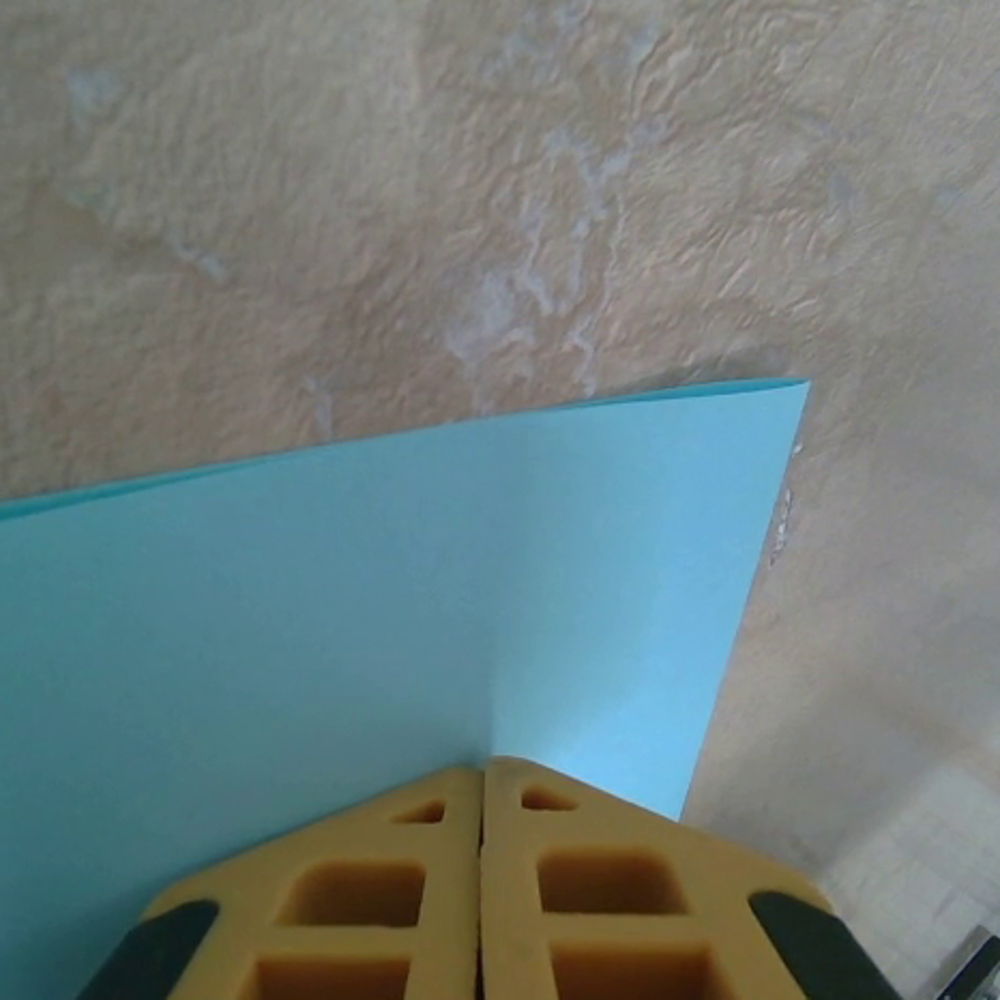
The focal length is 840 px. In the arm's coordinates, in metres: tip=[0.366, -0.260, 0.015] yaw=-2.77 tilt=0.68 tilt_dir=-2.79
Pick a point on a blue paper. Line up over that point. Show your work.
Blue paper: pixel (63, 700)
Where the gripper would land: (474, 797)
Offset right in the image ≈ -0.037 m
Offset up in the image ≈ 0.034 m
Image right, in the arm's axes = (cos(yaw), sin(yaw)) = (cos(-2.77), sin(-2.77)) = (-0.932, -0.363)
Image up, in the arm's axes = (-sin(yaw), cos(yaw)) = (0.363, -0.932)
Move = offset right · image right + offset up · image up = -0.037 · (-0.932, -0.363) + 0.034 · (0.363, -0.932) = (0.047, -0.018) m
Goal = tip + move = (0.366, -0.260) + (0.047, -0.018) = (0.413, -0.278) m
Distance to move = √(0.047² + (-0.018)²) = 0.050 m
Lined up to begin with (within 0.02 m)? 0.050 ≥ 0.02, so no
